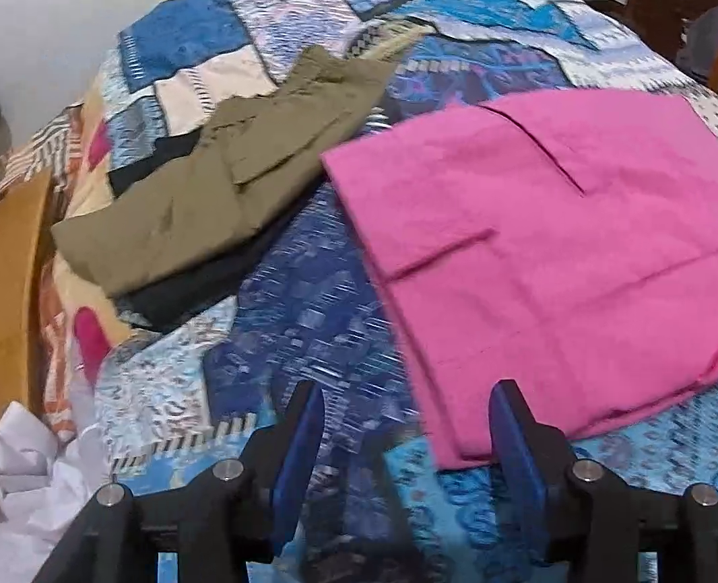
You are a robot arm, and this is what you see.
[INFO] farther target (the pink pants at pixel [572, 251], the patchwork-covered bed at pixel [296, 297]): The patchwork-covered bed.
